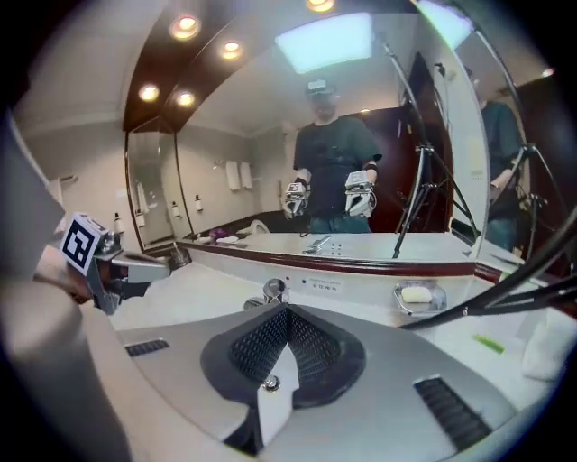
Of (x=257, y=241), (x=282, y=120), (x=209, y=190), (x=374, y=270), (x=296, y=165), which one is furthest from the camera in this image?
(x=282, y=120)

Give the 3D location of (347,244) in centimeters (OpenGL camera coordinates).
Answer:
(30.3, -6.0, -68.3)

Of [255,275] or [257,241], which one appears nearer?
[255,275]

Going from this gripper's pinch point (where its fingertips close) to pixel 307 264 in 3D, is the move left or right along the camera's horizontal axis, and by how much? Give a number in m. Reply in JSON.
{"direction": "right", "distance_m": 0.052}

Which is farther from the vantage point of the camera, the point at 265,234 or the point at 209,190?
the point at 209,190

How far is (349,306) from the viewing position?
308 mm

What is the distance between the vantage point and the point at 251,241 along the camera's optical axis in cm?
106.7

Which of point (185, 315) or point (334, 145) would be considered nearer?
point (185, 315)

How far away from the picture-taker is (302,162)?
2.734 ft

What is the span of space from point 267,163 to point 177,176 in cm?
122.0

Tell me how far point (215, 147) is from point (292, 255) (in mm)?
1795

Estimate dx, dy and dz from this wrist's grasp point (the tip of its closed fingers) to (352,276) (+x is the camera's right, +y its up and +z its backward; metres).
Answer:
(0.151, -0.047, -0.185)

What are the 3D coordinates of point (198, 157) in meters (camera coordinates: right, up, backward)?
(-1.021, 0.853, -1.241)

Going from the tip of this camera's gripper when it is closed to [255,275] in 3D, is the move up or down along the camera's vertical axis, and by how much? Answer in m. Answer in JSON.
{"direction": "down", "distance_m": 0.096}

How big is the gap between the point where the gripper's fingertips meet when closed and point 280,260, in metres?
0.273

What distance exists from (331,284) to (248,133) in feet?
7.657

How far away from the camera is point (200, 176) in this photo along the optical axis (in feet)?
4.234

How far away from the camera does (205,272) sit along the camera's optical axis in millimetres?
616

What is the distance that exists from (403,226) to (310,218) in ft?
2.113

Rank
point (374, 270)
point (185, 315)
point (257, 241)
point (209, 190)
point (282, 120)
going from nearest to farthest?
point (374, 270) → point (185, 315) → point (257, 241) → point (209, 190) → point (282, 120)

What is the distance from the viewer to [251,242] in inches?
40.74

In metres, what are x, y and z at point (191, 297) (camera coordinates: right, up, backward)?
(-0.378, -0.245, -0.428)

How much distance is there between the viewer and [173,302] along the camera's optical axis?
1.292 ft

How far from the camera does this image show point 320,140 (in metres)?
0.717

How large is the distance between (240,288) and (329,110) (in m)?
1.029

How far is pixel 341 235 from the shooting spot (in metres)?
0.848

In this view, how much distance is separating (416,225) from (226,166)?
77.70 inches
